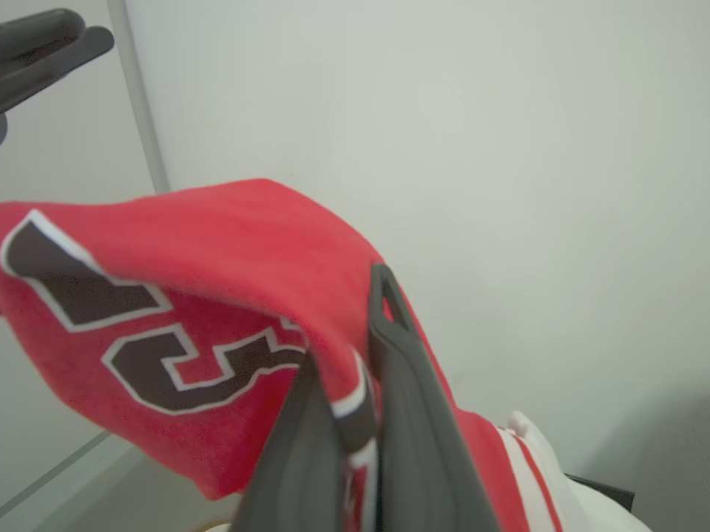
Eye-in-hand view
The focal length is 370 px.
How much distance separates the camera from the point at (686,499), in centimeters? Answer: 34.4 centimeters.
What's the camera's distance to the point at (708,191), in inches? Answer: 14.9 inches.
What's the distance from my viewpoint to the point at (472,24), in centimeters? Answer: 41.9 centimeters.
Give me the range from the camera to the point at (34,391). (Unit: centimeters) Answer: 57.6 centimeters.
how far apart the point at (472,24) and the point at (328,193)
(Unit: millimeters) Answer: 296 millimeters.
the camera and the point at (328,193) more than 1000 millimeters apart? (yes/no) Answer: No.
